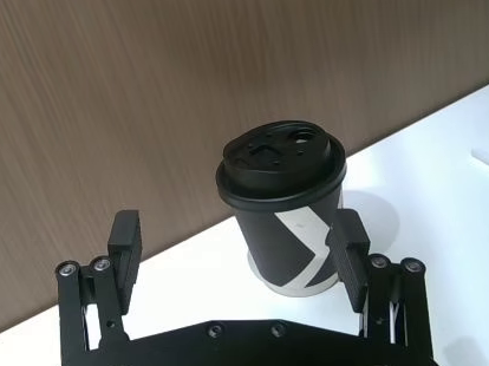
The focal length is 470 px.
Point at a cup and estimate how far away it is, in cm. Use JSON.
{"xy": [280, 175], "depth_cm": 28.3}
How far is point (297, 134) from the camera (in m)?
0.320
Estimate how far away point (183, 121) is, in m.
0.393
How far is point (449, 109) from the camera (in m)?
0.510
